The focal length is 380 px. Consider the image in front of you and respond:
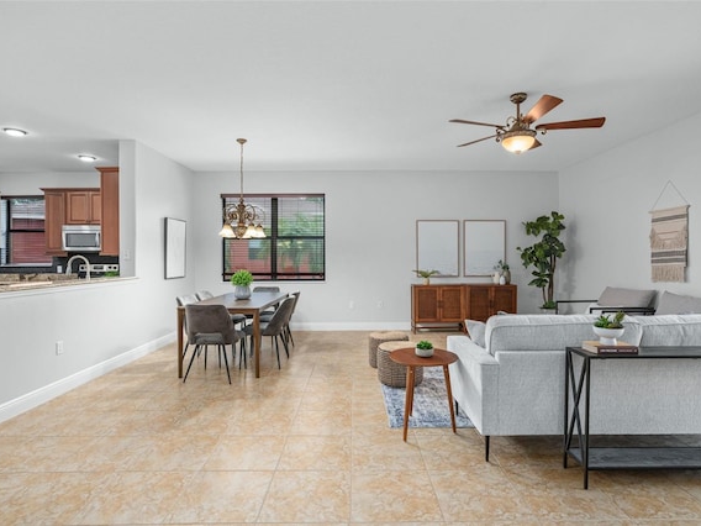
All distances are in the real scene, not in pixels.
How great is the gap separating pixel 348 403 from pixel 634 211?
165 inches

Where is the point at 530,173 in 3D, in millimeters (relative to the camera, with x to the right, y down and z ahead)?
(3041, -1514, 6412)

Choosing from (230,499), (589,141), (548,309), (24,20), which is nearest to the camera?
(230,499)

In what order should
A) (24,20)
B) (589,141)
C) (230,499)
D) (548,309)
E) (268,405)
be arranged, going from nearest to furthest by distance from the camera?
(230,499)
(24,20)
(268,405)
(589,141)
(548,309)

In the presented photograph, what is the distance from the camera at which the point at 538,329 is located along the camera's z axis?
2.19 m

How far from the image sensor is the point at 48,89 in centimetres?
336

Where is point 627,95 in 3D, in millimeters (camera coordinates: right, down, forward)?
(2477, -1494, 3361)

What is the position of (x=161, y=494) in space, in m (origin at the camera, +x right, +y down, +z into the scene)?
(-0.99, 1.21, 2.05)

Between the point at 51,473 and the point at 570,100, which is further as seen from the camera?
the point at 570,100

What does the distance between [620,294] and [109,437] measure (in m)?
5.27

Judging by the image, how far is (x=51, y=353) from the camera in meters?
3.52

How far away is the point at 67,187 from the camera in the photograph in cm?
672

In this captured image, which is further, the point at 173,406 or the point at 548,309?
the point at 548,309

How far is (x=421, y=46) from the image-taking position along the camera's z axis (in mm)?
2606

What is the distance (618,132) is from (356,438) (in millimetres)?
4466

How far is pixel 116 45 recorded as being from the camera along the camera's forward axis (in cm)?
263

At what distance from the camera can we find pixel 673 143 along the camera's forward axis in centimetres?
407

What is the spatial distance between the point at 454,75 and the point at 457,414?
265 cm

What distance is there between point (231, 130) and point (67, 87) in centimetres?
149

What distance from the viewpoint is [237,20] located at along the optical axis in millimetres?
2357

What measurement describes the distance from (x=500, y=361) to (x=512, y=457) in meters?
0.69

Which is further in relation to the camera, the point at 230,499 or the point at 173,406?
the point at 173,406

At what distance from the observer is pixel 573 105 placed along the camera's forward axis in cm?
359
